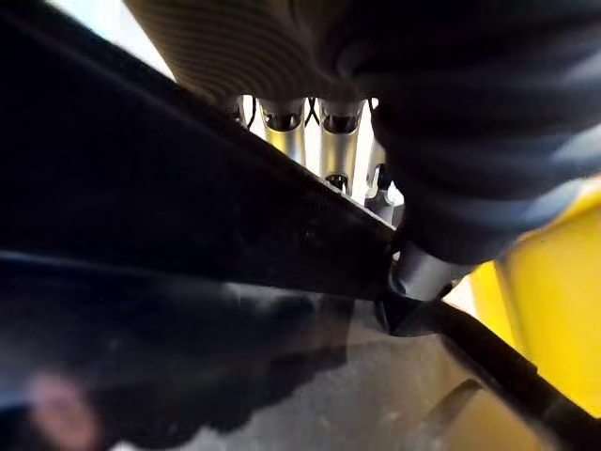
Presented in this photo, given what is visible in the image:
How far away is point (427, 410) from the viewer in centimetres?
9.6

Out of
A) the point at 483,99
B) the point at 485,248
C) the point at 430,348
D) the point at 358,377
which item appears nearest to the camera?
the point at 483,99

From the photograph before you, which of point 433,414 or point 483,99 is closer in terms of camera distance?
point 483,99

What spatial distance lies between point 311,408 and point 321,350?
0.76 inches

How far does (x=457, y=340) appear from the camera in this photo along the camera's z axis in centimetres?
13.7

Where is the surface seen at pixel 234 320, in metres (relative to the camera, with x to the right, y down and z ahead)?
(-0.021, 0.023, 0.086)

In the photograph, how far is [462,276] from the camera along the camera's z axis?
8.4 centimetres

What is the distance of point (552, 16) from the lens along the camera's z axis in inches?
1.49

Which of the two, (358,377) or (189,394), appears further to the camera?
(358,377)

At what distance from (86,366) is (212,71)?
0.08m

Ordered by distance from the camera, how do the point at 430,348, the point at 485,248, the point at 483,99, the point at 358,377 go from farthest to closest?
the point at 430,348 > the point at 358,377 > the point at 485,248 > the point at 483,99

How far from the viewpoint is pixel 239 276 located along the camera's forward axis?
9.4cm

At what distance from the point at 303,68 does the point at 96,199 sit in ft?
0.21

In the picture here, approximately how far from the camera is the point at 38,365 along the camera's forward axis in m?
0.06

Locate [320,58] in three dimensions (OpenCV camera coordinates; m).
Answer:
(0.003, -0.039, 0.062)

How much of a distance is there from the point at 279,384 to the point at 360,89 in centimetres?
7.4

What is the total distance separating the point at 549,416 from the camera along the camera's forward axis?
10.9cm

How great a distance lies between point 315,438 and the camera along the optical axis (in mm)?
71

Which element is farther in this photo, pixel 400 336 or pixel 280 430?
pixel 400 336

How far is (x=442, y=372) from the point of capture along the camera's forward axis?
0.12m

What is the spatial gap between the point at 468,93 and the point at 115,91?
67 millimetres

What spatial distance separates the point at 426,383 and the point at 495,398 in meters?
0.04

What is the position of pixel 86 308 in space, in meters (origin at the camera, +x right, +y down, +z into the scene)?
(-0.050, 0.015, 0.067)
